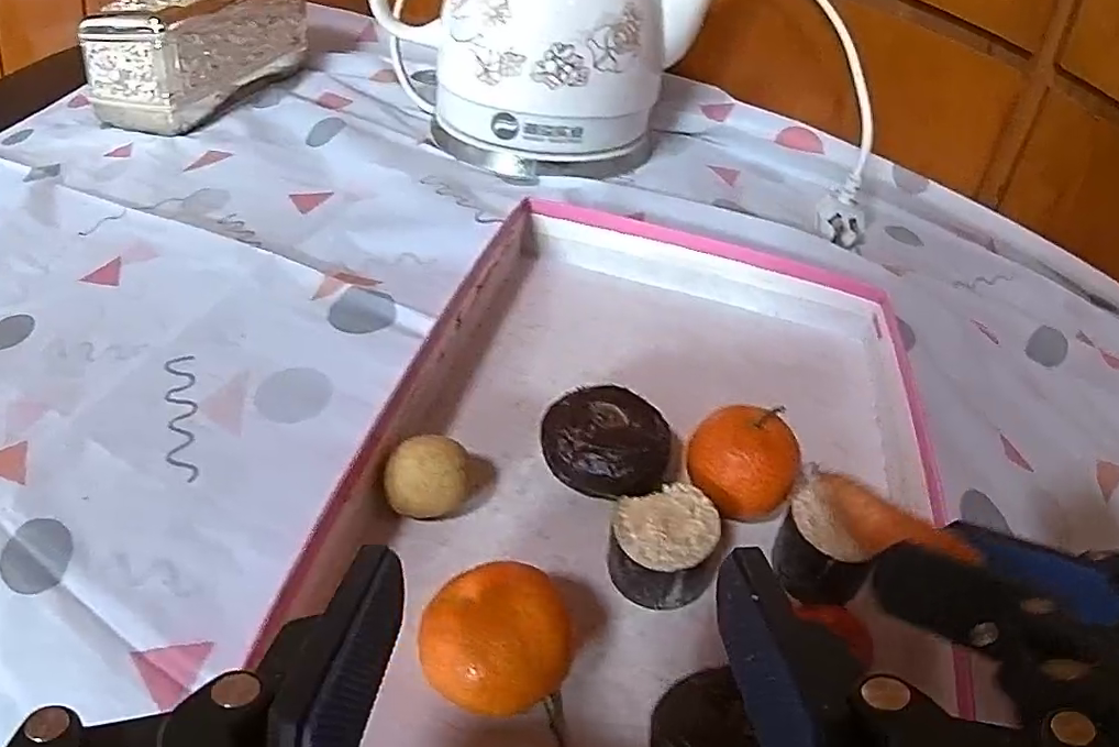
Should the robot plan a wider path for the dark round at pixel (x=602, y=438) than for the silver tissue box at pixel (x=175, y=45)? no
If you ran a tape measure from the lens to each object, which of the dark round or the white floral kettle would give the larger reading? the white floral kettle
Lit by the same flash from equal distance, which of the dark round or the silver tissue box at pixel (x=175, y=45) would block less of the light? the dark round
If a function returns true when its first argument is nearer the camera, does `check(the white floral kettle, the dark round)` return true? no
